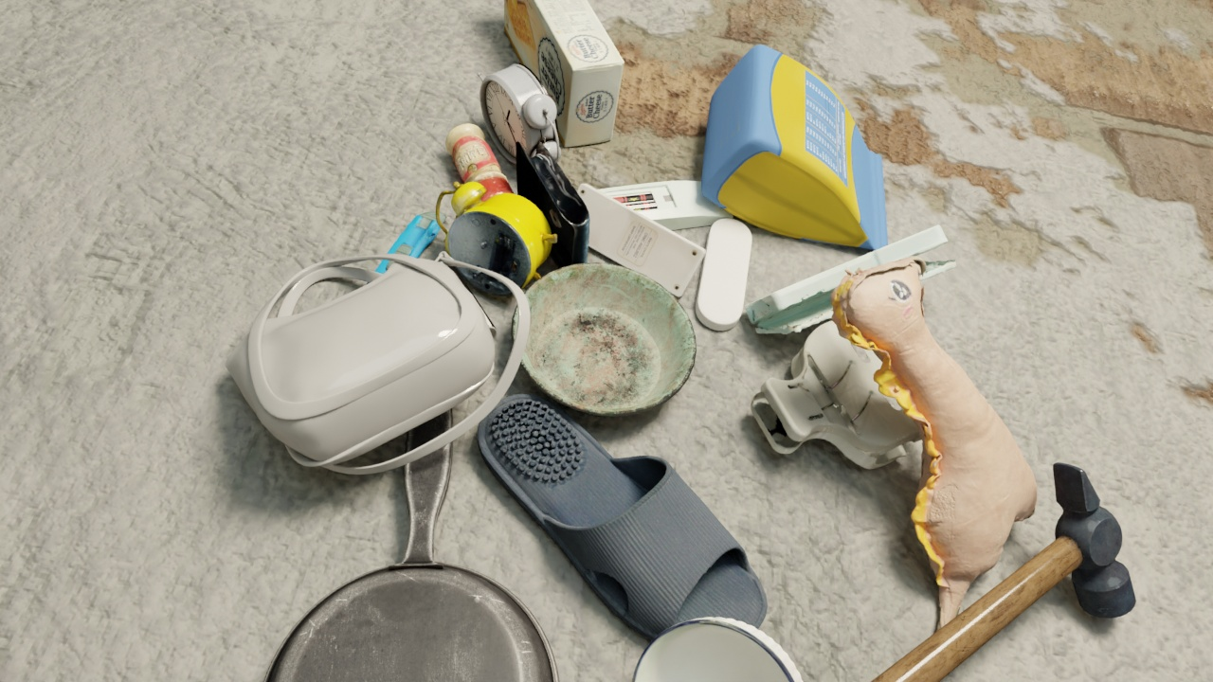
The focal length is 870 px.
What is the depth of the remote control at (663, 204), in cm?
86.6
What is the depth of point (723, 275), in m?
0.829
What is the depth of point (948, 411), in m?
0.627
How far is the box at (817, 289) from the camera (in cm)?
81.2
